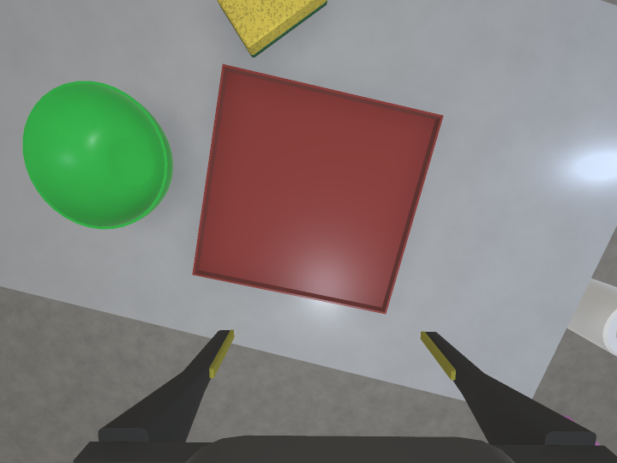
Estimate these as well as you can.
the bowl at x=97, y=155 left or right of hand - Left.
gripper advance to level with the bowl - 8.6 inches.
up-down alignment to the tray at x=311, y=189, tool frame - Up by 2.9 inches.
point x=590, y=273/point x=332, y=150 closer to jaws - Point x=332, y=150.
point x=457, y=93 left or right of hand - Right.
